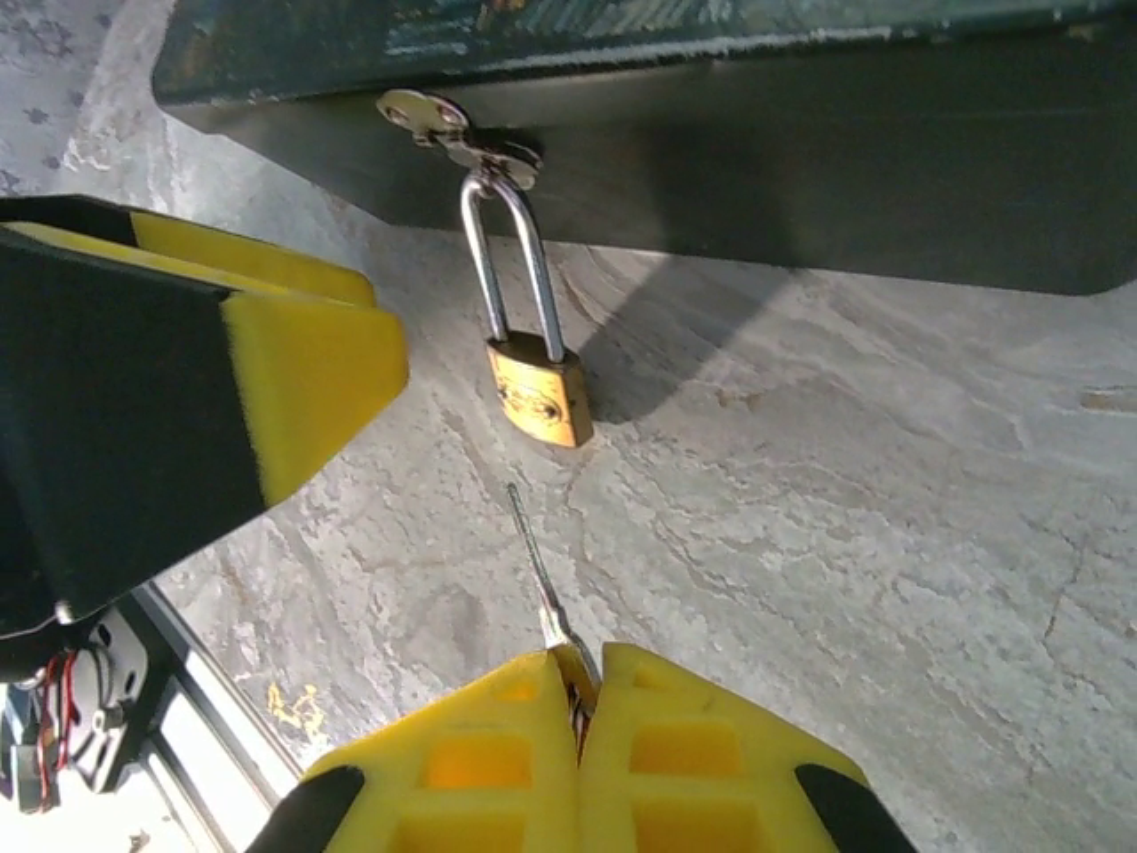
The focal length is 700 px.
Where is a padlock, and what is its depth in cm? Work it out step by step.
Location: (539, 374)
Edge pixels: (487, 168), (555, 443)
Size in pixels = √((555 - 487)² + (443 - 168)²) = 283 px
Real size ≈ 7.3 cm
Depth = focal length · real size / size in pixels = 700 · 7.3 / 283 = 18.1 cm
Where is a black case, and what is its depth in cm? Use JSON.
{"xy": [942, 141], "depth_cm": 9.6}
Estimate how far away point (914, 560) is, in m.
0.144
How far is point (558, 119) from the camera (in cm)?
12.8
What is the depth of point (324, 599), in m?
0.247
